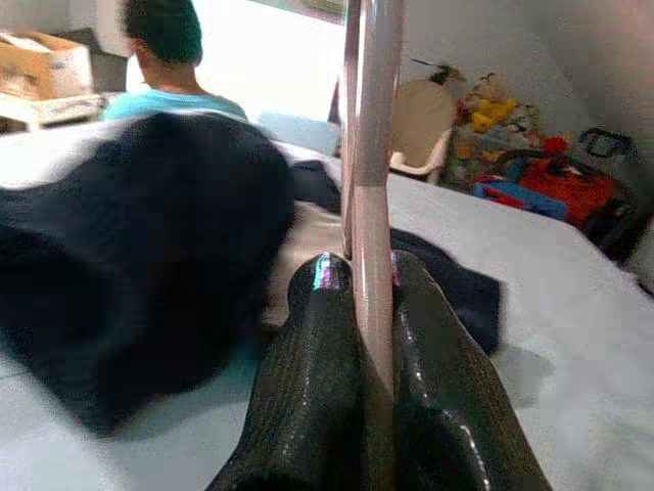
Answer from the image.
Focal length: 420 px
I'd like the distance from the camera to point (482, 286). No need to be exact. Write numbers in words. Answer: Twenty-nine centimetres
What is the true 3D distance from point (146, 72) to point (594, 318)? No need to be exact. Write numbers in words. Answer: Ninety-three centimetres
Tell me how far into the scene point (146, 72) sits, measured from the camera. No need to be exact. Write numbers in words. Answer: Eighty-nine centimetres
